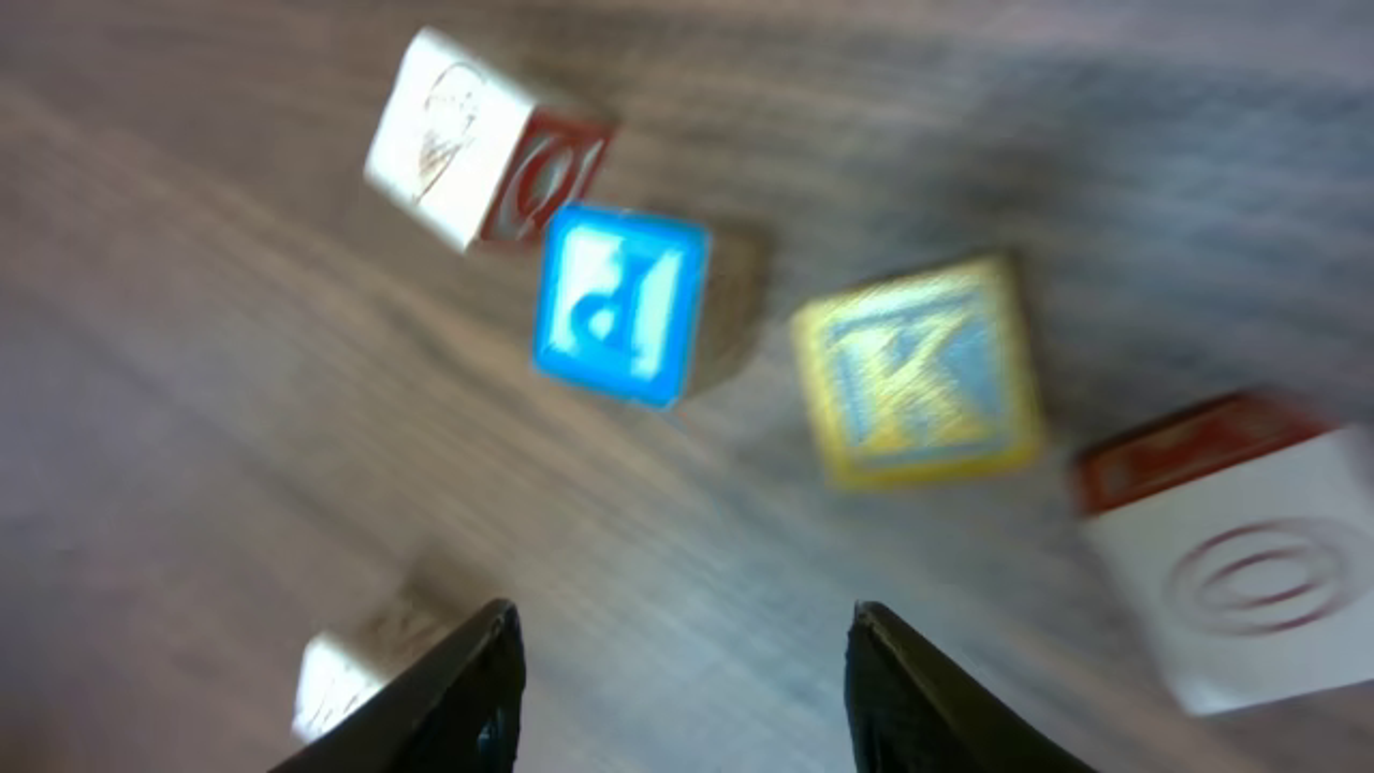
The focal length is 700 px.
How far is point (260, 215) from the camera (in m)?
0.20
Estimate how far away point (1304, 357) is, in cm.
10.5
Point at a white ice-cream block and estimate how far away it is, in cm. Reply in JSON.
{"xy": [359, 655], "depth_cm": 16.8}
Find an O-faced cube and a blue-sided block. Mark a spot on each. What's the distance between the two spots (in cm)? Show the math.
O-faced cube: at (488, 147), depth ≈ 12.6 cm
Blue-sided block: at (623, 256), depth ≈ 11.7 cm
Difference across the image ≈ 3.3 cm
Depth difference = 12.6 − 11.7 = 0.9 cm
Distance = √(difference across the image² + depth difference²) = √(3.3² + 0.9²) = 3.4 cm
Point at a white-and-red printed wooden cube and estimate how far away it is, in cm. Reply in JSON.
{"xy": [1229, 497], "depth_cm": 8.7}
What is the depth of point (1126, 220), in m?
0.11
